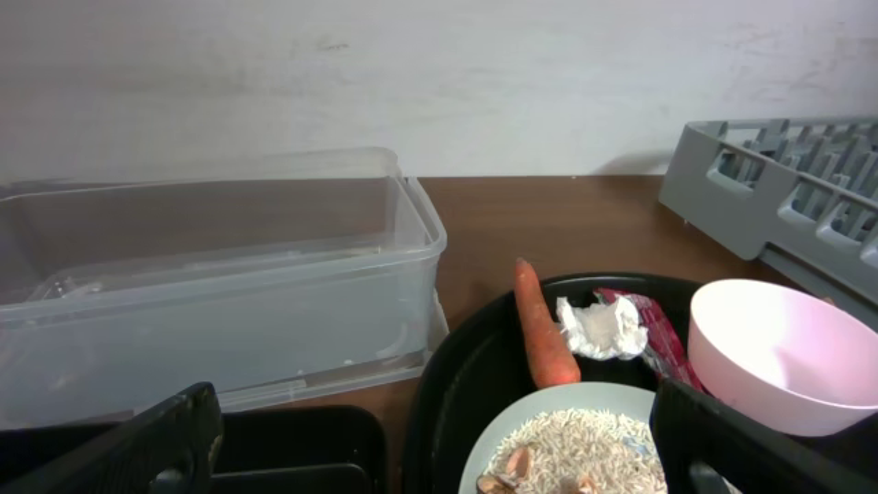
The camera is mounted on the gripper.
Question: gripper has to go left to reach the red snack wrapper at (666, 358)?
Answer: no

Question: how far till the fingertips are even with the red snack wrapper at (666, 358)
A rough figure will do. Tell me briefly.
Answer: 184 mm forward.

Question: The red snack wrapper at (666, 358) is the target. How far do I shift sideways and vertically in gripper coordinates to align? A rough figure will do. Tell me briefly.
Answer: Move 165 mm right and 142 mm down.

